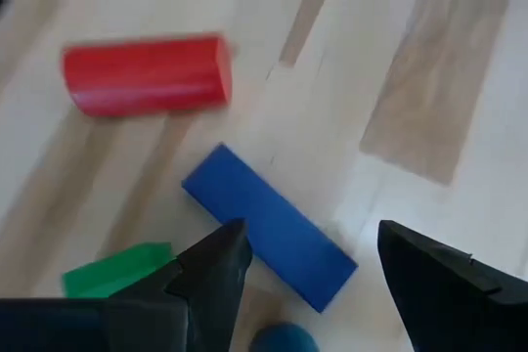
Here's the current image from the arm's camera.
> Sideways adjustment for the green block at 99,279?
7.3cm to the left
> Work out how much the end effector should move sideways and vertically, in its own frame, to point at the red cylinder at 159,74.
6.0cm to the left, 5.0cm up
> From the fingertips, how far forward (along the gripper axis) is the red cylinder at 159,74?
3.4cm
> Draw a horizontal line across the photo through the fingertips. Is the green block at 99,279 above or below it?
below
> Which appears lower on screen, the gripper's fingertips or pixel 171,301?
pixel 171,301
